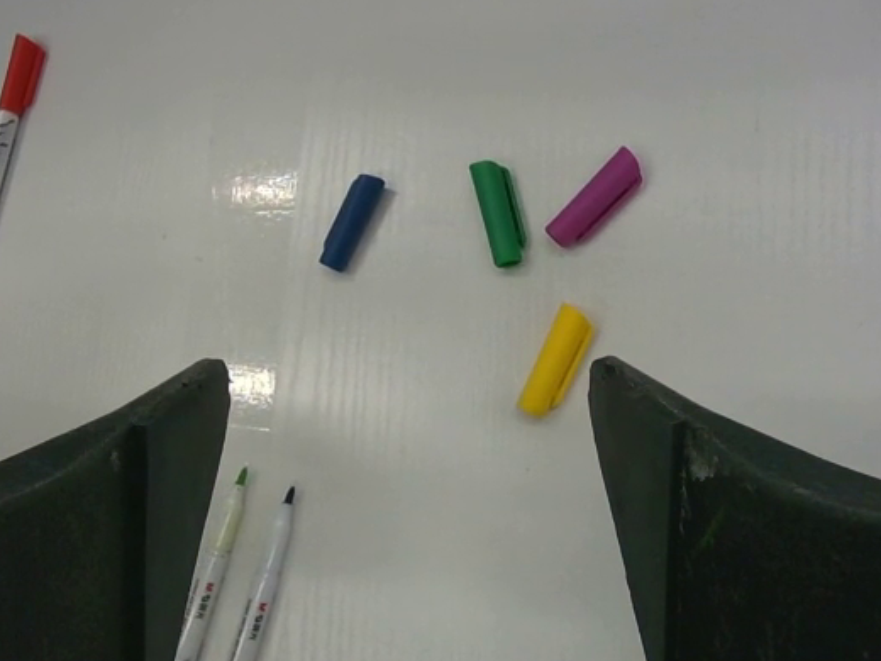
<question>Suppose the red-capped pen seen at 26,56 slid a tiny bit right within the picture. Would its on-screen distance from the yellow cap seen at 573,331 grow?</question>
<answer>no</answer>
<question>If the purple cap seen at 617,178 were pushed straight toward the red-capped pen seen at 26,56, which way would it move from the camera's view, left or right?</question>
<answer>left</answer>
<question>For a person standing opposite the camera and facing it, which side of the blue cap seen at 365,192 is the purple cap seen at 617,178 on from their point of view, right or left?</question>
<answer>left</answer>
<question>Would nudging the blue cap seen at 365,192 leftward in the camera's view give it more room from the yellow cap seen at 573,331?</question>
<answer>yes</answer>
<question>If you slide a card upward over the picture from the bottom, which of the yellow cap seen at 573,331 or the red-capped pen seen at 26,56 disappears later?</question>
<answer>the red-capped pen</answer>
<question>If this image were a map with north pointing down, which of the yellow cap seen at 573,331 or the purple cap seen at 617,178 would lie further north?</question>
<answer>the yellow cap</answer>
